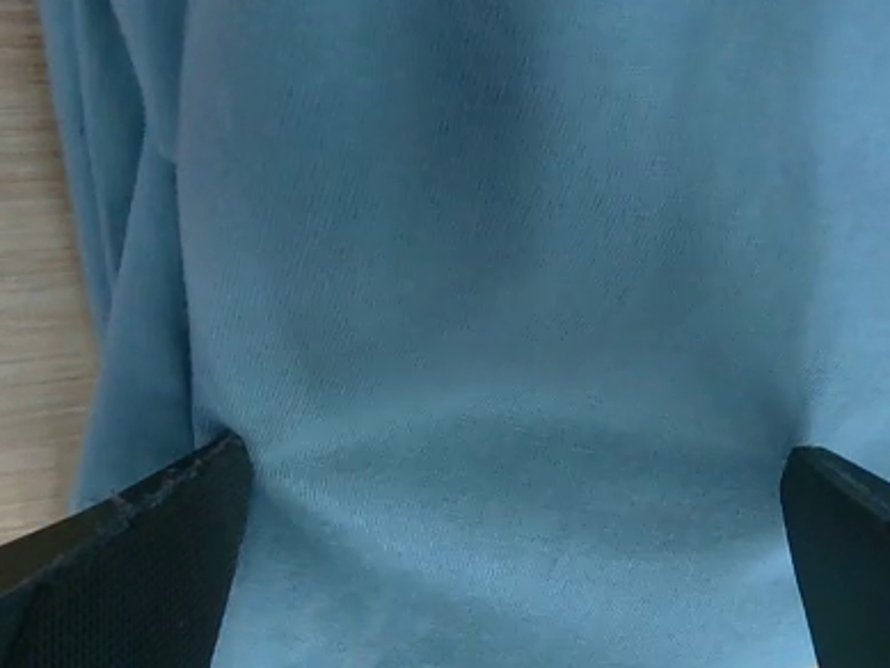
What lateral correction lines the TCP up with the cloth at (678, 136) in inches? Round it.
Right: 1 in
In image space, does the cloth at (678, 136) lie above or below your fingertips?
Above
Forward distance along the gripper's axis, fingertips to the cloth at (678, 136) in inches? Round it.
1 in
